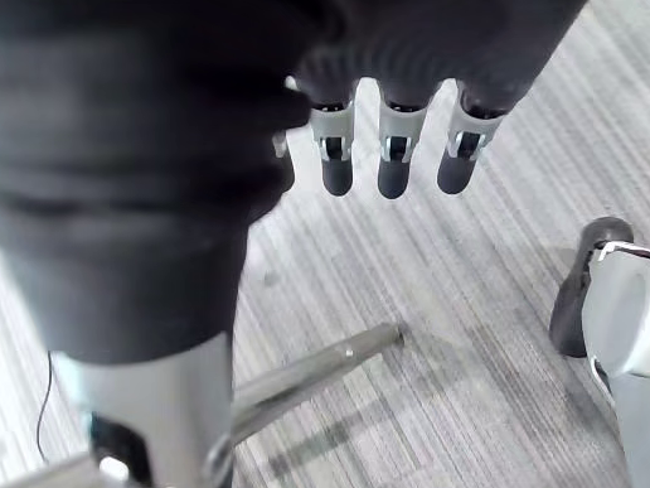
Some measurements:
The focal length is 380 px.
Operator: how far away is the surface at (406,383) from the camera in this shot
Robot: 22 inches
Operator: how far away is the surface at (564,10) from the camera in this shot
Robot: 3 inches
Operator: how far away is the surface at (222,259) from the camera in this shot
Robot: 3 inches
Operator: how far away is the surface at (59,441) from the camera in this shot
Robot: 30 inches
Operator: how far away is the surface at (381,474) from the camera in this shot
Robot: 22 inches
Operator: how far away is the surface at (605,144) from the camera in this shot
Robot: 19 inches
